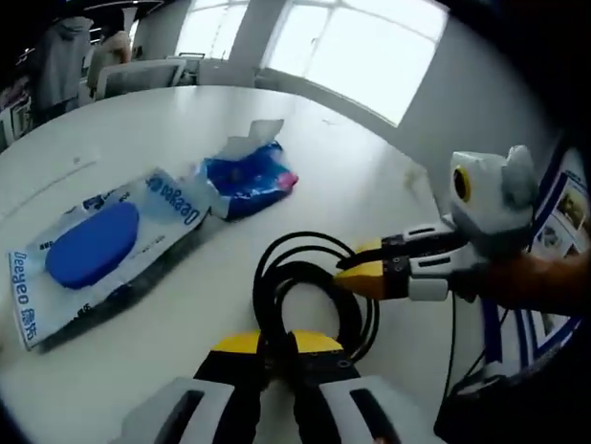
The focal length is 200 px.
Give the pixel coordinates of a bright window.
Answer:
(353, 41)

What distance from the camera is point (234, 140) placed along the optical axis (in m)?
0.181

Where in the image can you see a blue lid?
[96,247]

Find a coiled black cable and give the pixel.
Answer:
(311, 279)

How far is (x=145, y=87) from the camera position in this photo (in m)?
0.578

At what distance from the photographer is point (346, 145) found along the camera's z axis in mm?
506

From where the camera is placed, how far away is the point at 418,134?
1.540m

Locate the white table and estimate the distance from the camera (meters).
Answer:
(134, 135), 0.263 meters

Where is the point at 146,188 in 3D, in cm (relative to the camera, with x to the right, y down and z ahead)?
(-15.6, -3.9, 17.2)

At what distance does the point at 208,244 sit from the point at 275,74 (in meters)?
2.673

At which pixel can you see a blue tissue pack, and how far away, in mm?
(247, 175), 235 mm

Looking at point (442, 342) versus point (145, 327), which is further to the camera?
point (442, 342)

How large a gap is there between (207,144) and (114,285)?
264mm

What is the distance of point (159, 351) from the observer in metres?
0.096

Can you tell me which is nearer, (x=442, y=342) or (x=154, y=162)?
(x=442, y=342)

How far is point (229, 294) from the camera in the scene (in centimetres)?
14.8

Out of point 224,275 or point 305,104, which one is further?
point 305,104

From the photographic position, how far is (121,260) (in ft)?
0.382

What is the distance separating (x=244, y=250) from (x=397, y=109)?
206.8cm

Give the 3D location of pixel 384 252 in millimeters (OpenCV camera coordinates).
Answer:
(80, 26, 169)

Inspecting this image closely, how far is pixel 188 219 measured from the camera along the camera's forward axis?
160 mm

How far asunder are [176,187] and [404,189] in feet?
1.555
